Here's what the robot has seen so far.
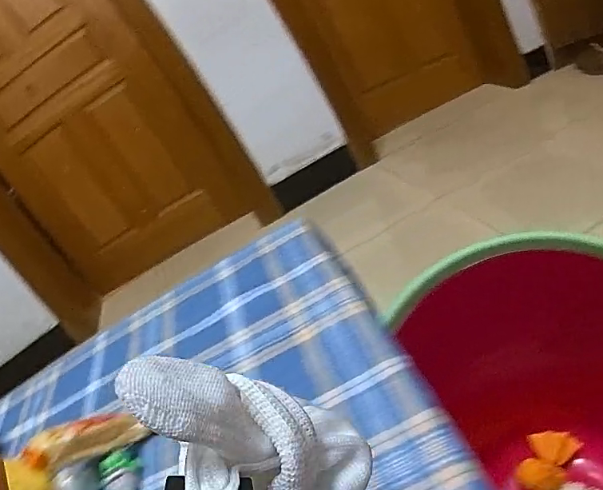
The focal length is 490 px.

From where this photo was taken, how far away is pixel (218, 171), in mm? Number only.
1998
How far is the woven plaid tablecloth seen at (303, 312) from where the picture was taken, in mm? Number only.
364
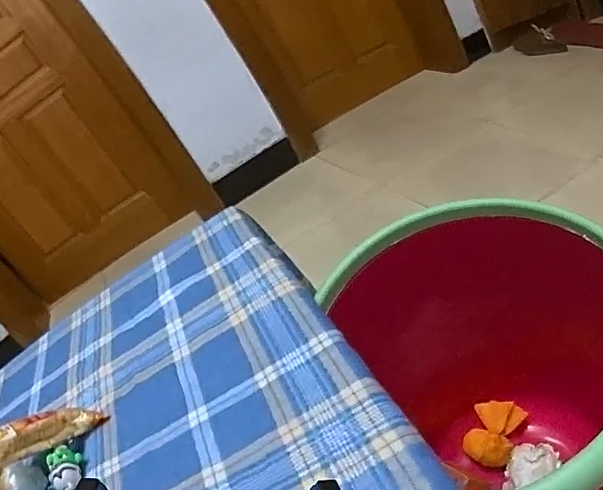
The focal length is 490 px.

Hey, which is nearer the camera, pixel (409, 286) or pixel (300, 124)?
pixel (409, 286)
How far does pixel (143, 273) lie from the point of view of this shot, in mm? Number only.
469
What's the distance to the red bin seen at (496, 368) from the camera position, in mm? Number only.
434
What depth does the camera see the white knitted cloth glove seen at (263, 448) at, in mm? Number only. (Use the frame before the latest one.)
115
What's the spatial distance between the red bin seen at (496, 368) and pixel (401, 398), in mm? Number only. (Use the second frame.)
99
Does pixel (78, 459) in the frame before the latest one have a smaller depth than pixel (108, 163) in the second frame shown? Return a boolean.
True
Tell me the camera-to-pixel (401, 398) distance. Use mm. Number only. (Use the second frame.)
425
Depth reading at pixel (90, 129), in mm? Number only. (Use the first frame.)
1817
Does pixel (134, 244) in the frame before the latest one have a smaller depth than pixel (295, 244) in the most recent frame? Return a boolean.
False
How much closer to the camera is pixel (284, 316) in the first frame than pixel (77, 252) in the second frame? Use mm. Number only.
1586
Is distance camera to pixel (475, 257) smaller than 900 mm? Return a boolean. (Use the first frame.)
True
